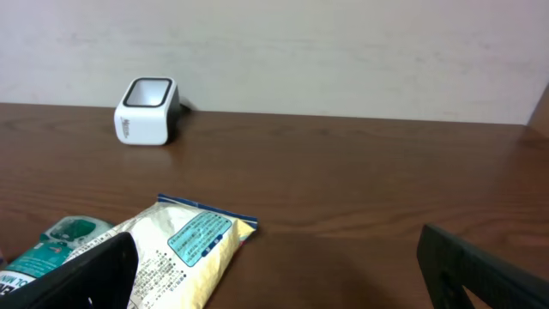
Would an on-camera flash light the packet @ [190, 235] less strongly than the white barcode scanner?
No
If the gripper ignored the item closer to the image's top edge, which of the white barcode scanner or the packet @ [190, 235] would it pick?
The packet
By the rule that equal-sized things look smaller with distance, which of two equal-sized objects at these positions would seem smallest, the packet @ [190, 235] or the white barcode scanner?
The white barcode scanner
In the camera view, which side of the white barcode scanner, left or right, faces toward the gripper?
Right
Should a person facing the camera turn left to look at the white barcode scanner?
No
